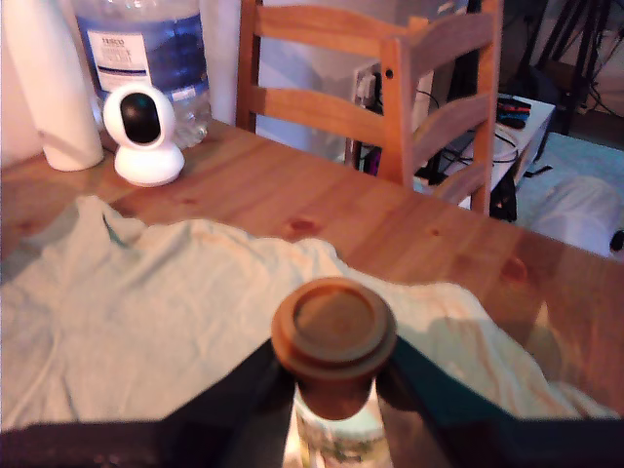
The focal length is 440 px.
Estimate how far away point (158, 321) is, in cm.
37.7
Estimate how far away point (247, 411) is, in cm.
7.9
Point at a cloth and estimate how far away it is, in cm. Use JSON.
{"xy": [129, 316], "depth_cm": 37.9}
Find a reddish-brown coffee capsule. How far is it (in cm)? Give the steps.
Pixel: (334, 329)
Edges: (274, 316), (378, 370)
Size in pixels = √((378 − 274)² + (370 − 316)²) = 117 px
Real size ≈ 2.7 cm
Depth = focal length × real size / size in pixels = 440 × 2.7 / 117 = 10.2 cm
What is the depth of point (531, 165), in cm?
233.5
